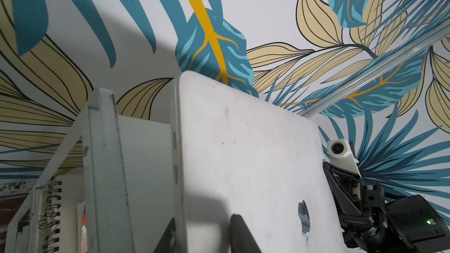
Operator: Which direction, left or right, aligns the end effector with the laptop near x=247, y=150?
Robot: Hmm, right.
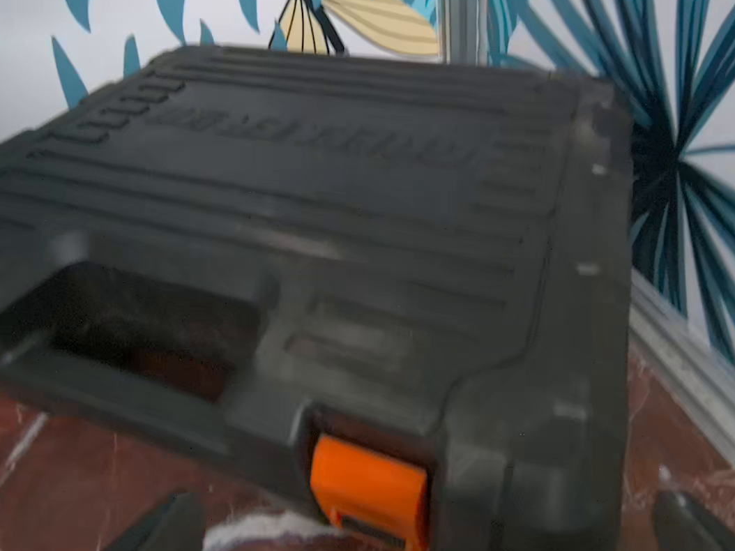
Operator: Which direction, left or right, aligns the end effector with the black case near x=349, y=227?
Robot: Hmm, left.
